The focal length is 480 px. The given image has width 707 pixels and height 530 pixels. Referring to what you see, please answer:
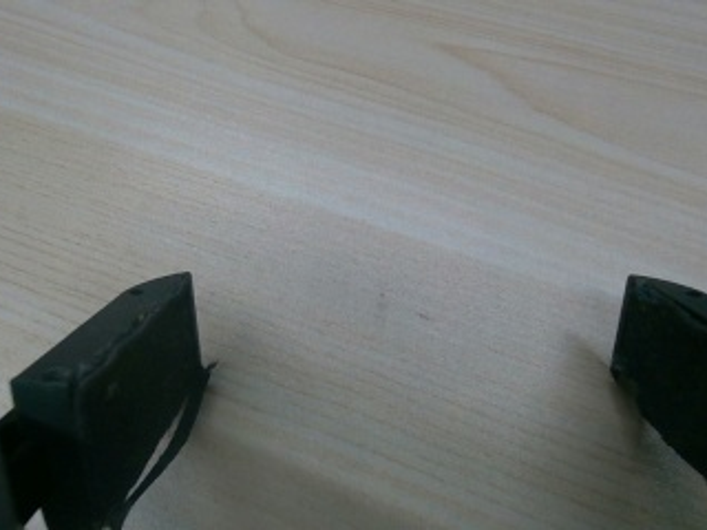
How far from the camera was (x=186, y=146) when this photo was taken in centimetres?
13.2

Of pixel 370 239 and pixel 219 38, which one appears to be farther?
pixel 219 38

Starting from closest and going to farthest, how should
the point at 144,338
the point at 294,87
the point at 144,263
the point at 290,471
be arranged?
1. the point at 144,338
2. the point at 290,471
3. the point at 144,263
4. the point at 294,87

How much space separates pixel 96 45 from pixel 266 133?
0.224 feet

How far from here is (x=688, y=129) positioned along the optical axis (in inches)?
5.22

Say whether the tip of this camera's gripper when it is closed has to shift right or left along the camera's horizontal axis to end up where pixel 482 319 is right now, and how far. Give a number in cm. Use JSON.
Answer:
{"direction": "right", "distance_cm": 1.8}

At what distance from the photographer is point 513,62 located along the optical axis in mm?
146

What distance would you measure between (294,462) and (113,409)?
0.042m

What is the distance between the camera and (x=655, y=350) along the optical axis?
7.8 centimetres

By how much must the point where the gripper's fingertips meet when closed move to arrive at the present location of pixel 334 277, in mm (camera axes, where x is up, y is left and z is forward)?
(4, 16, 1)

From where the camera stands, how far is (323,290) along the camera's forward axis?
111mm

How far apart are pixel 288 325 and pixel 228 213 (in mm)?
35

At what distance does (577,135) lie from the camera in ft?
0.432

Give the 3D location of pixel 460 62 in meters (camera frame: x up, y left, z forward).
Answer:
(0.062, -0.033, 0.146)

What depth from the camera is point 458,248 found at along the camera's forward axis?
4.56 inches

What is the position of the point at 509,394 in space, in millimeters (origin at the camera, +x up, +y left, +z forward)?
(-27, -33, 99)

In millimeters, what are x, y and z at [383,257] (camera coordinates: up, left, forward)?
(2, -7, 115)

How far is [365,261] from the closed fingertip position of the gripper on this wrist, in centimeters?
1.1

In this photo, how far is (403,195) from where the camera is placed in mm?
123

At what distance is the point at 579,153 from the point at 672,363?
0.073m

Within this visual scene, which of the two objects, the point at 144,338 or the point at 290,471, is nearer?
the point at 144,338

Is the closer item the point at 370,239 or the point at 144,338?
the point at 144,338

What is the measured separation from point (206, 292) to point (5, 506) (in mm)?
64

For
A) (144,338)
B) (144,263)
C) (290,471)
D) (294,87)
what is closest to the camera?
(144,338)

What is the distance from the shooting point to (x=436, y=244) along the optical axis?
11.7 centimetres

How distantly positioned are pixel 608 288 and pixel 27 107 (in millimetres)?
165

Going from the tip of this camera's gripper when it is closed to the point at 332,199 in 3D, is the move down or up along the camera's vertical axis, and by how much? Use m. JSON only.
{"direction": "up", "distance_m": 0.023}
